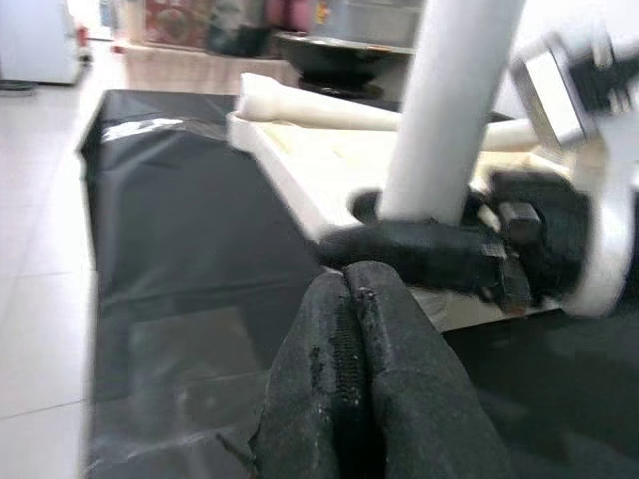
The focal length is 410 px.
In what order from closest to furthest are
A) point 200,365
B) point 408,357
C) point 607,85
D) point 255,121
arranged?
point 408,357 → point 607,85 → point 200,365 → point 255,121

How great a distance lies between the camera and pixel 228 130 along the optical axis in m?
0.421

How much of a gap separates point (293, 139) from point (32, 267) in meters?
0.906

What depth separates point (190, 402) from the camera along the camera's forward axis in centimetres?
15.3

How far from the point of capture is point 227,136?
40.5 cm

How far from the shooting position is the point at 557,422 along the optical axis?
0.169 metres

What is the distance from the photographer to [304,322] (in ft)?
0.215

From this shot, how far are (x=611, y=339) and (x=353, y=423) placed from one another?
0.235 meters

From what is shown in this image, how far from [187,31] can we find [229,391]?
0.966 meters

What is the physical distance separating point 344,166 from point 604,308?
22.3cm

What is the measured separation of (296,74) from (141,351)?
0.882 m

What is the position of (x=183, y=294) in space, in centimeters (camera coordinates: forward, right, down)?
(20.6, -7.1, 2.9)

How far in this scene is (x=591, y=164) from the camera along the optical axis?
13.7cm

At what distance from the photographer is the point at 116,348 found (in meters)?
0.171

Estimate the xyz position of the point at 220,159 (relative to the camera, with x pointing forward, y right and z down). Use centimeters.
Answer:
(35.7, -9.0, -7.0)

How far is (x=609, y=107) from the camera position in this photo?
0.128 m

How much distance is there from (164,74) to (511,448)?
976mm

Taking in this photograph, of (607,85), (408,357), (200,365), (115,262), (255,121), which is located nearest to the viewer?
(408,357)

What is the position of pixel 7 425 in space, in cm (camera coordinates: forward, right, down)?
(70.1, -55.0, 32.8)

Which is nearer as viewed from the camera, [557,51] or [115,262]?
[557,51]

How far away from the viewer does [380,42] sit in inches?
34.82

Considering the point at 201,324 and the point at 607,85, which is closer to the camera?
the point at 607,85

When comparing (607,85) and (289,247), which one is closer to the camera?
(607,85)
